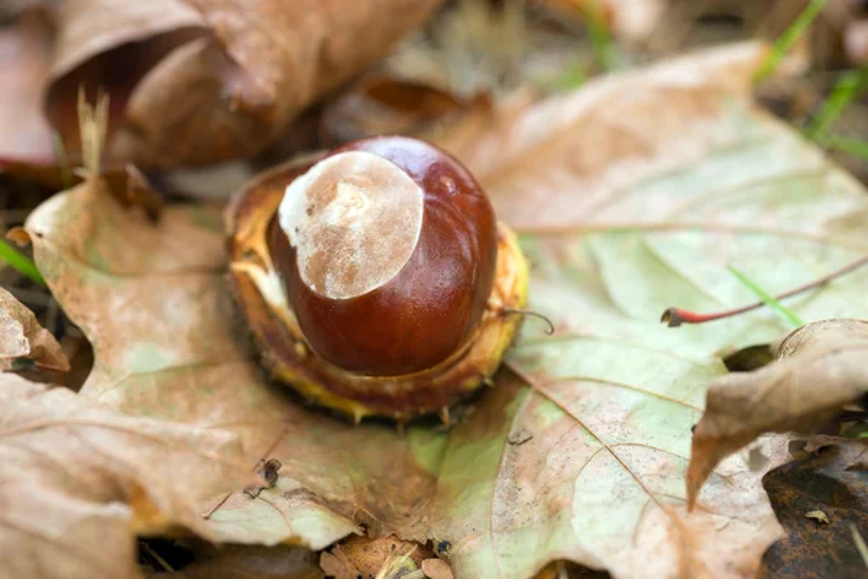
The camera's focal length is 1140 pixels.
the green grass blade at (767,298) depth (from camera): 176 mm
the leaf stem at (702,319) depth from viewpoint: 173 mm
the chestnut husk at (334,378) range from camera: 173 mm
point (275,429) depth estimate: 169 mm
